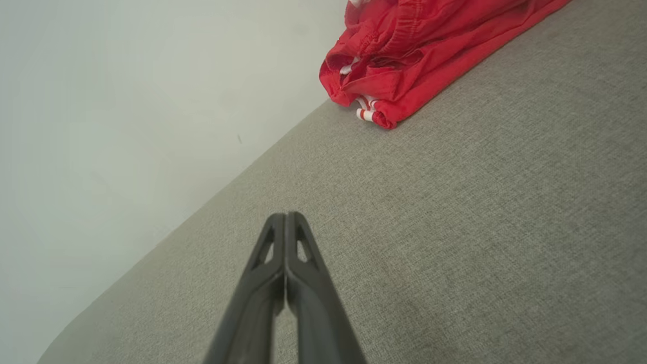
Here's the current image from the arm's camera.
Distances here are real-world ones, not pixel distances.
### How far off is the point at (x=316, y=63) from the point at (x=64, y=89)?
It comes to 0.415 meters.

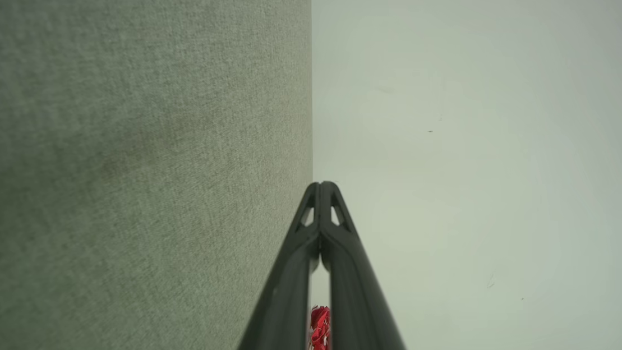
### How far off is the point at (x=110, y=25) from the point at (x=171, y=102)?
It comes to 0.041 meters.

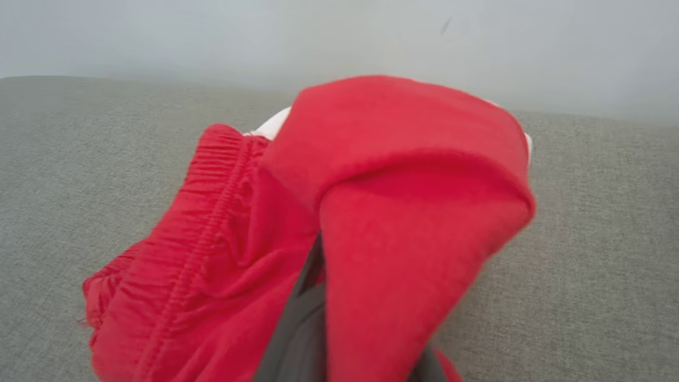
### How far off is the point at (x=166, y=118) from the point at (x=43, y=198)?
It comes to 0.102 meters.

